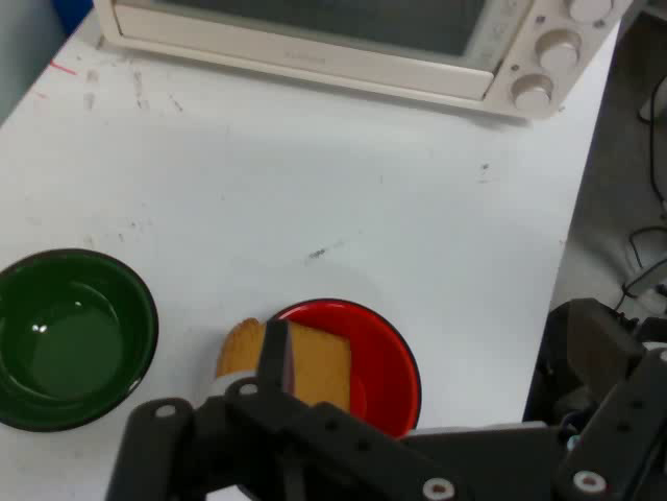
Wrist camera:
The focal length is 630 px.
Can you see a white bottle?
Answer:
No.
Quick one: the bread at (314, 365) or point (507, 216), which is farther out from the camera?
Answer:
Point (507, 216).
